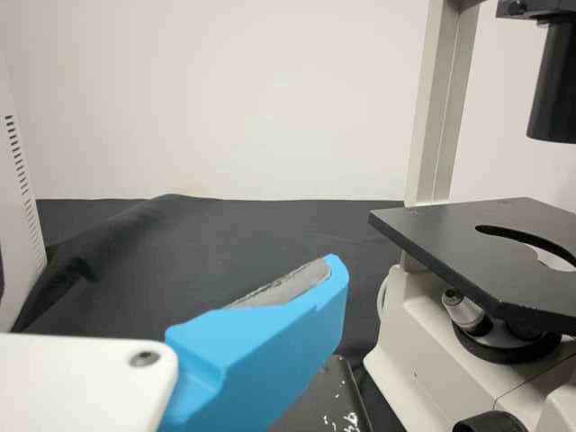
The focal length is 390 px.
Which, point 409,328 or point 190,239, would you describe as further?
point 190,239

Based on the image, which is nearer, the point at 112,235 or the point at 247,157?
the point at 112,235

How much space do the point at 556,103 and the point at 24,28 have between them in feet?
3.888

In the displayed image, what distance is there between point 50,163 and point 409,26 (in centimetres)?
103.2

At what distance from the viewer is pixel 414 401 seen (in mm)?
390

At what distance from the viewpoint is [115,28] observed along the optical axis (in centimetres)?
100.1

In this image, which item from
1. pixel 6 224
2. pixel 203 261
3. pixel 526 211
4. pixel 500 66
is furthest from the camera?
pixel 500 66

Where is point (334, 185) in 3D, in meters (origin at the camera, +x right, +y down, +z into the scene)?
(0.131, -0.084, 1.118)

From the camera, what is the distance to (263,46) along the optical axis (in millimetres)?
997

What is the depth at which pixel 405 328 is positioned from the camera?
410 mm

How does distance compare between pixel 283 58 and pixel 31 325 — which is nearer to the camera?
pixel 31 325

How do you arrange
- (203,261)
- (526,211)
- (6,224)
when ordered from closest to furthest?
1. (526,211)
2. (6,224)
3. (203,261)

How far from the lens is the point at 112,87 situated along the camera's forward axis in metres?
1.052

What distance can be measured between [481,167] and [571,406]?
92.5 centimetres

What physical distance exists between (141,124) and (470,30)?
0.907 metres

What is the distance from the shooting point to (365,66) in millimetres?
1008

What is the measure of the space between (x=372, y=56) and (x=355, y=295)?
654 mm

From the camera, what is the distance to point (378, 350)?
0.467 m

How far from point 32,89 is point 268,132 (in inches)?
24.87

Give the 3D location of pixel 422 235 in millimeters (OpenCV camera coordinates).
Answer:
(114, 17, 335)

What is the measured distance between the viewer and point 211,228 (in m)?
0.917

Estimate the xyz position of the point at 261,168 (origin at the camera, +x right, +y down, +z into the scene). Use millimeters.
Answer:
(-78, -132, 1112)

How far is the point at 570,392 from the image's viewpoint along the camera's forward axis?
24.7cm
